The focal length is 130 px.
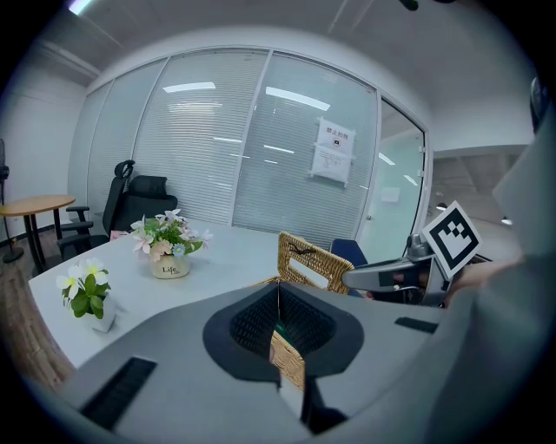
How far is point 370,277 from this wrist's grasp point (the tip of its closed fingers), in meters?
0.122

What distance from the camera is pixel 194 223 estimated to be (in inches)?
32.85

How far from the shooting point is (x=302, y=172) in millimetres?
954

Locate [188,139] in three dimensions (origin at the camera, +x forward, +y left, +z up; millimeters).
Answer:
(809, 679, 627)

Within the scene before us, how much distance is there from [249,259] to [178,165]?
0.930m

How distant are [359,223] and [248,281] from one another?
110.2 cm

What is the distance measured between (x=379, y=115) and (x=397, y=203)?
1300mm

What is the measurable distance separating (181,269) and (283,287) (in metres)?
0.393

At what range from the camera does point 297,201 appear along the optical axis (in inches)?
39.17

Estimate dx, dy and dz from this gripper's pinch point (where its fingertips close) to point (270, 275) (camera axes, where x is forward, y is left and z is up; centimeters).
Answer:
(35.4, 3.0, -15.5)

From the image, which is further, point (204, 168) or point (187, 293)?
point (204, 168)

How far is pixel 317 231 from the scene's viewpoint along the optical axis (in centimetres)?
105.8

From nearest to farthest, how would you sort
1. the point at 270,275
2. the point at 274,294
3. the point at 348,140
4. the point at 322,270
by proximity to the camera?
the point at 274,294
the point at 322,270
the point at 270,275
the point at 348,140

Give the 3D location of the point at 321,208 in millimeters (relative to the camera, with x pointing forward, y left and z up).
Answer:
(1024, -358, 90)

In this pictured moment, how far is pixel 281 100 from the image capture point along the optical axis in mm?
824

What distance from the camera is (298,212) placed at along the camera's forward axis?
3.319 feet

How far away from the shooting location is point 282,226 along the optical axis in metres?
1.020

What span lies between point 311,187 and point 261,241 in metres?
0.565

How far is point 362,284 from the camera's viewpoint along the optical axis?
0.486 ft

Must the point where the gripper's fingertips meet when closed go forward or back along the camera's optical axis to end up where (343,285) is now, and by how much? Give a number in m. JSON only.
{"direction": "forward", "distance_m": 0.069}

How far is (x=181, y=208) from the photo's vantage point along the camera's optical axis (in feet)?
2.954

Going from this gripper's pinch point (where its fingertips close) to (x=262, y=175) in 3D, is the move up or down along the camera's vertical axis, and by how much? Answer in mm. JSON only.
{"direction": "up", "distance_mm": 379}

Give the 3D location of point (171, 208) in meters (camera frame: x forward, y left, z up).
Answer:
(0.804, 0.764, 0.081)

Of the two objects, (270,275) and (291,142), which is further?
(291,142)

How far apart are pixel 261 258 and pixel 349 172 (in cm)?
99.0

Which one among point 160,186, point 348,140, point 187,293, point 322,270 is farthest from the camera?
point 348,140

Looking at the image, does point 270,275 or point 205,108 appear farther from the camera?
point 205,108
